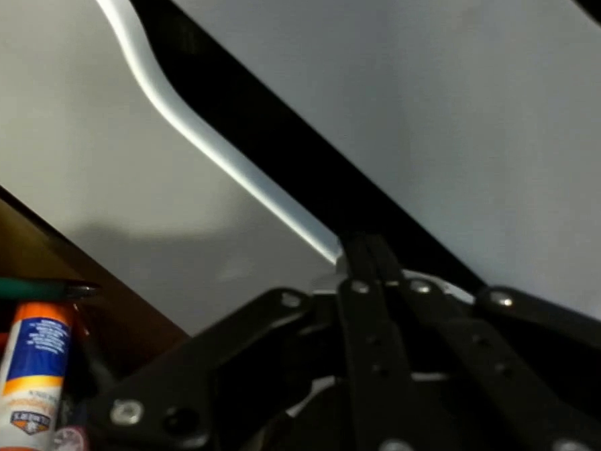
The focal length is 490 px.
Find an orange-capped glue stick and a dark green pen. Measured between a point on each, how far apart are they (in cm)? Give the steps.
Orange-capped glue stick: at (25, 396), depth ≈ 20.4 cm
Dark green pen: at (11, 288), depth ≈ 23.6 cm
Offset across the image ≈ 4.6 cm
Depth offset = 23.6 - 20.4 = 3.2 cm
Total distance = √(offset across the image² + depth offset²) = √(4.6² + 3.2²) = 5.6 cm
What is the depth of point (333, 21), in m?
0.163
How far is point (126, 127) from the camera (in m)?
0.175
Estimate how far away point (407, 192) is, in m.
0.186
